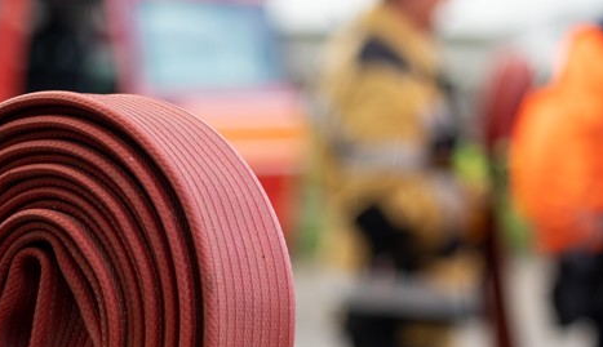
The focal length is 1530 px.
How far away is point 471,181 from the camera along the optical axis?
15.3 ft

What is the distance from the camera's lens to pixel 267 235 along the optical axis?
4.71 feet

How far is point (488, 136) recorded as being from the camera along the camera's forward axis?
16.5 ft

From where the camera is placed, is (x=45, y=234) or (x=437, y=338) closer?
(x=45, y=234)

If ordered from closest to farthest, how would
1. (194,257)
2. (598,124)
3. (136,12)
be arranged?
(194,257), (598,124), (136,12)

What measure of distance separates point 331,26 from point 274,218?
643 inches

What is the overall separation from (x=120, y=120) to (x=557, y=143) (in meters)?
2.89

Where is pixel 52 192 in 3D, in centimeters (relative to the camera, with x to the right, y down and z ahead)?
(-23, 2, 141)

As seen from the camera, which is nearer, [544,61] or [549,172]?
[549,172]

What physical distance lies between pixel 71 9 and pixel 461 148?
4.45 meters

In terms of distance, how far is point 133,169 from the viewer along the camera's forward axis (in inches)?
52.9

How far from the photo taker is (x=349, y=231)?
4595mm

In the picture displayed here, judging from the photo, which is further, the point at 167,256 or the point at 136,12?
the point at 136,12

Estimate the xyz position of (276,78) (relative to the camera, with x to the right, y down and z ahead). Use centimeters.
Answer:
(-14, -55, 894)

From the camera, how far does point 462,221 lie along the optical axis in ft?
15.0

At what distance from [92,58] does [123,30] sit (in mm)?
387

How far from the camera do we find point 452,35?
19101 millimetres

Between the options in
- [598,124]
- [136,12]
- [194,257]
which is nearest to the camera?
[194,257]

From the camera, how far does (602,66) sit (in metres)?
4.17

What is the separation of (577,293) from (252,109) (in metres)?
4.61

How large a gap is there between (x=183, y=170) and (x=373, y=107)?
313cm

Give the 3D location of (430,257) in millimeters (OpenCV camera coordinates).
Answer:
(380, 248, 4533)

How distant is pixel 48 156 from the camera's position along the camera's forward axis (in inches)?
55.8
